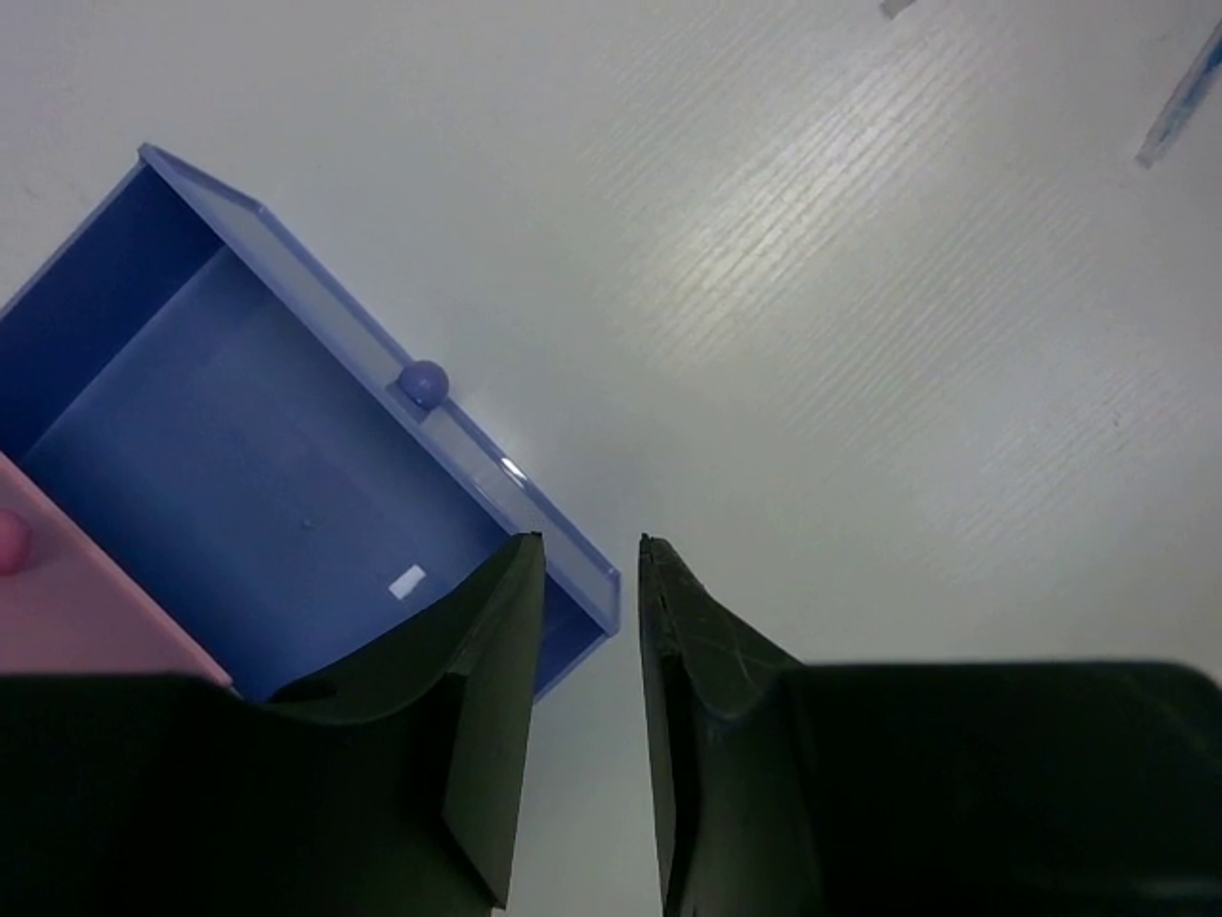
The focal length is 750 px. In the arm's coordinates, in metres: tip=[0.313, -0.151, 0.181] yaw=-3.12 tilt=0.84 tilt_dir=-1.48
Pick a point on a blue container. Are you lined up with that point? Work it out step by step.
Blue container: at (287, 476)
Going straight down, the gripper lands at: (628, 488)
Error right in the image ≈ -0.149 m
Error up in the image ≈ 0.005 m
Image right, in the arm's axes = (cos(yaw), sin(yaw)) = (cos(-3.12), sin(-3.12)) = (-1.000, -0.022)
Image up, in the arm's axes = (-sin(yaw), cos(yaw)) = (0.022, -1.000)
Move = error right · image right + error up · image up = -0.149 · (-1.000, -0.022) + 0.005 · (0.022, -1.000) = (0.149, -0.002) m
Target = tip + move = (0.313, -0.151) + (0.149, -0.002) = (0.462, -0.153) m
Length of the move = √(0.149² + (-0.002)²) = 0.149 m
Lined up (within 0.02 m)? 0.149 ≥ 0.02, so no
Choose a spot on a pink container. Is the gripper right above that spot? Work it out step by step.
Pink container: at (73, 616)
Going straight down, the gripper lands at: (628, 488)
Error right in the image ≈ -0.174 m
Error up in the image ≈ -0.034 m
Image right, in the arm's axes = (cos(yaw), sin(yaw)) = (cos(-3.12), sin(-3.12)) = (-1.000, -0.022)
Image up, in the arm's axes = (-sin(yaw), cos(yaw)) = (0.022, -1.000)
Move = error right · image right + error up · image up = -0.174 · (-1.000, -0.022) + (-0.034) · (0.022, -1.000) = (0.173, 0.038) m
Target = tip + move = (0.313, -0.151) + (0.173, 0.038) = (0.486, -0.113) m
Length of the move = √(0.173² + 0.038²) = 0.177 m
Lined up (within 0.02 m)? 0.177 ≥ 0.02, so no
